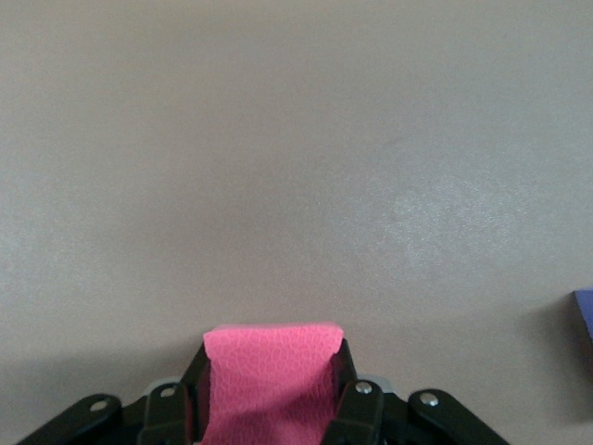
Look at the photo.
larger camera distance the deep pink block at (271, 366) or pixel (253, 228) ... Pixel (253, 228).
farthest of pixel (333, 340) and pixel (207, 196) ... Pixel (207, 196).
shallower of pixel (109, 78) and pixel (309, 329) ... Pixel (309, 329).
